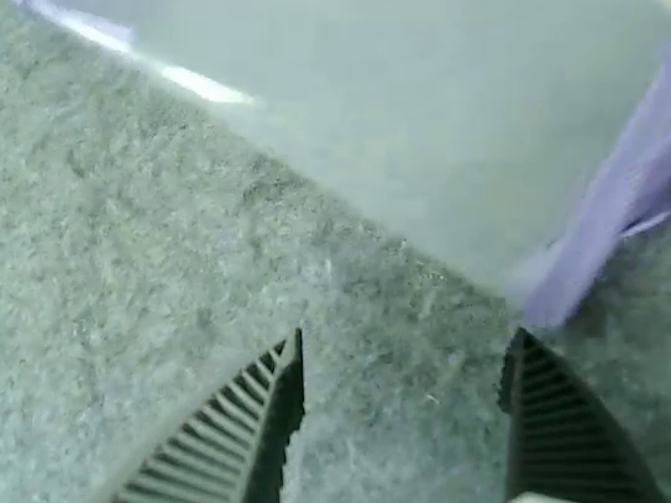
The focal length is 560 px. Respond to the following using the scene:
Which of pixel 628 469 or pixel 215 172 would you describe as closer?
pixel 628 469

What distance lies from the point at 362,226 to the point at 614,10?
3.91 inches

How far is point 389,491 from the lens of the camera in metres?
0.153

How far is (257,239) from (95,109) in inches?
3.68

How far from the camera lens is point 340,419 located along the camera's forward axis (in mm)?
162

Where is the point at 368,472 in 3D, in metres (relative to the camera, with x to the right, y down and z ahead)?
(0.009, 0.062, 0.156)

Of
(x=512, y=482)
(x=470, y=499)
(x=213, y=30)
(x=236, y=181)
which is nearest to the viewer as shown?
(x=512, y=482)

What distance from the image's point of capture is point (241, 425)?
0.094 meters

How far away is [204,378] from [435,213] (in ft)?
0.295

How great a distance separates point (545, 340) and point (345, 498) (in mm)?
71

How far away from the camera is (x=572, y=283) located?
150 millimetres

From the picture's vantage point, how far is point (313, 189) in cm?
18.4

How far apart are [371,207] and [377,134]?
2.5 centimetres

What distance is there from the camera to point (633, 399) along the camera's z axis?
0.141m

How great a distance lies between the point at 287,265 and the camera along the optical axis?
180mm

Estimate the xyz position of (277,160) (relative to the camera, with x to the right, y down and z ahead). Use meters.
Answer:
(-0.020, -0.031, 0.191)

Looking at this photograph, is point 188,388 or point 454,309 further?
point 188,388

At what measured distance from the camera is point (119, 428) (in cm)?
18.4

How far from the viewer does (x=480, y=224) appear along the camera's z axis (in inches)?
6.45

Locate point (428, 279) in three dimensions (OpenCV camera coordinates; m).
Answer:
(0.027, 0.008, 0.164)

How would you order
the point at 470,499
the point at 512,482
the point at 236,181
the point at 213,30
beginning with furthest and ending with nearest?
the point at 213,30, the point at 236,181, the point at 470,499, the point at 512,482

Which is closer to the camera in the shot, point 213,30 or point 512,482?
point 512,482
